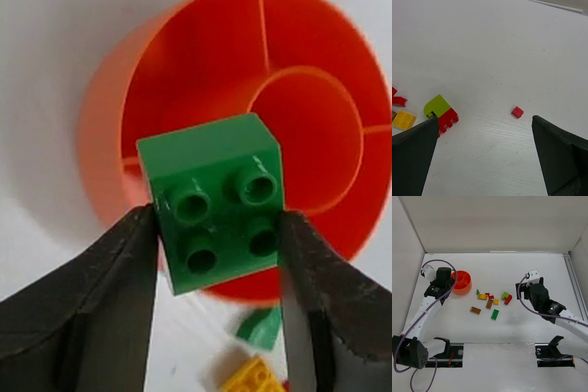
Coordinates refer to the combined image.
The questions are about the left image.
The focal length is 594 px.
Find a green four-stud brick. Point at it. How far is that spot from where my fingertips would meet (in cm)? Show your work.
Where the fingertips would meet: pixel (215, 223), depth ~ 14.9 cm
Green four-stud brick: pixel (208, 198), depth ~ 13.8 cm
Forward = object depth - fingertip depth = 13.8 - 14.9 = -1.1 cm
Right of the fingertips ~ -0.1 cm
Down from the fingertips ~ -0.7 cm
Distance = sqrt(forward**2 + right**2 + down**2) = sqrt((-1.1)**2 + (-0.1)**2 + (-0.7)**2) = 1.3 cm
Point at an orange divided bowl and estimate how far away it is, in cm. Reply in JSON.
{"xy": [108, 132], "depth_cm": 25.2}
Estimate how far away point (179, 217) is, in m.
0.138
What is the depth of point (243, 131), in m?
0.150
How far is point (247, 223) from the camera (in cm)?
14.7
